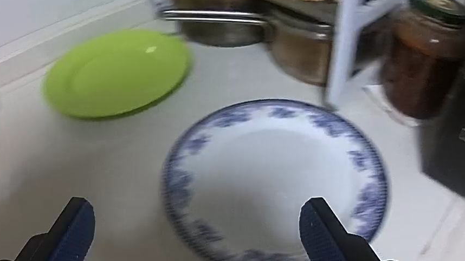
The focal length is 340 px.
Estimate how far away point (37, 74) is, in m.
0.51
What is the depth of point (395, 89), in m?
0.36
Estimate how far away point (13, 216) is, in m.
0.30
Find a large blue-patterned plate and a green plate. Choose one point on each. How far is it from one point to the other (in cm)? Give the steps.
Large blue-patterned plate: pixel (238, 177), depth ≈ 32.2 cm
Green plate: pixel (117, 72), depth ≈ 48.6 cm
Offset in the image plane ≈ 20.0 cm
Depth offset = 48.6 − 32.2 = 16.4 cm
Straight-line distance = √(offset in the image plane² + depth offset²) = √(20.0² + 16.4²) = 25.9 cm
